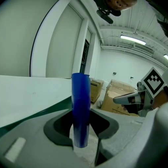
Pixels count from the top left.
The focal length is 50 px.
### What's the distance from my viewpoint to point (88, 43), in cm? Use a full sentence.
Point (88, 43) lies at roughly 174.0 centimeters from the camera.

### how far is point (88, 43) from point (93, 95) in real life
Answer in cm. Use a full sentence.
The distance from point (93, 95) to point (88, 43) is 202.3 centimeters.

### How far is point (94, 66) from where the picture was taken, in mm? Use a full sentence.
Measured from the camera, point (94, 66) is 2290 millimeters away.

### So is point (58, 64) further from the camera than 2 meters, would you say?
no

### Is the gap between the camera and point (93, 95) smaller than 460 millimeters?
no

